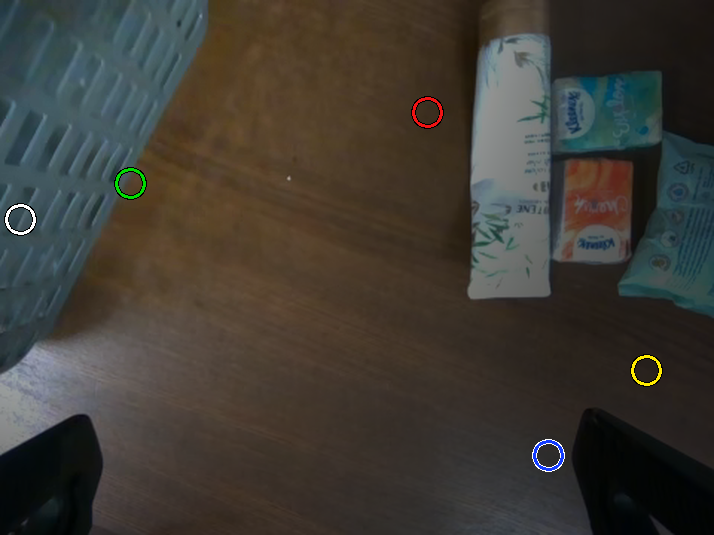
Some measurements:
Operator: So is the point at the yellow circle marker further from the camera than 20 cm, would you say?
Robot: yes
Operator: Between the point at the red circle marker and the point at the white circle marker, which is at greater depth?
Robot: the point at the red circle marker
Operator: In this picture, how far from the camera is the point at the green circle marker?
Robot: ~37.4 cm
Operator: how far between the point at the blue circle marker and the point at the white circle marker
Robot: ~40.3 cm
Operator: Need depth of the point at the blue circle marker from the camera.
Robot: ~39.3 cm
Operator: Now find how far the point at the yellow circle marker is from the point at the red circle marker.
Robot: ~26.9 cm
